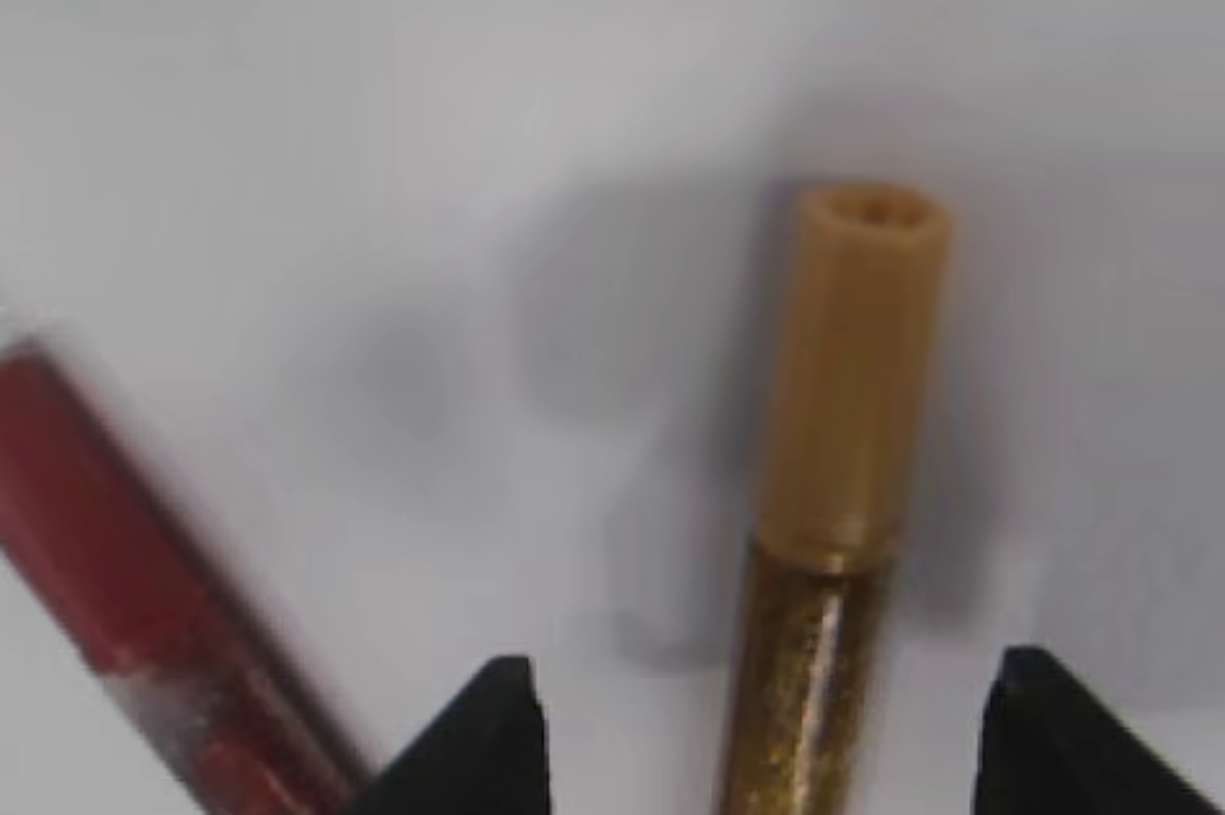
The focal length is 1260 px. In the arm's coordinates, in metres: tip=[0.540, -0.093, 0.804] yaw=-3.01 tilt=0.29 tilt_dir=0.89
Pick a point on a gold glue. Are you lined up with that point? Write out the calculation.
Gold glue: pixel (826, 630)
Spot straight below the gripper: (757, 681)
Gap right in the image ≈ 0.006 m
Gap up in the image ≈ 0.007 m
Image right, in the arm's axes = (cos(yaw), sin(yaw)) = (cos(-3.01), sin(-3.01)) = (-0.991, -0.131)
Image up, in the arm's axes = (-sin(yaw), cos(yaw)) = (0.131, -0.991)
Move = gap right × image right + gap up × image up = 0.006 × (-0.991, -0.131) + 0.007 × (0.131, -0.991) = (-0.005, -0.008) m
Goal = tip + move = (0.540, -0.093) + (-0.005, -0.008) = (0.535, -0.101) m
Length of the move = √((-0.005)² + (-0.008)²) = 0.009 m
Lined up (within 0.02 m)? 0.009 < 0.02, so yes
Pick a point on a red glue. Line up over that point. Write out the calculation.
Red glue: pixel (143, 602)
Spot straight below the gripper: (757, 681)
Gap right in the image ≈ -0.065 m
Gap up in the image ≈ -0.002 m
Image right, in the arm's axes = (cos(yaw), sin(yaw)) = (cos(-3.01), sin(-3.01)) = (-0.991, -0.131)
Image up, in the arm's axes = (-sin(yaw), cos(yaw)) = (0.131, -0.991)
Move = gap right × image right + gap up × image up = -0.065 × (-0.991, -0.131) + (-0.002) × (0.131, -0.991) = (0.064, 0.010) m
Goal = tip + move = (0.540, -0.093) + (0.064, 0.010) = (0.604, -0.083) m
Length of the move = √(0.064² + 0.010²) = 0.065 m
Already lined up (within 0.02 m)? 0.065 ≥ 0.02, so no
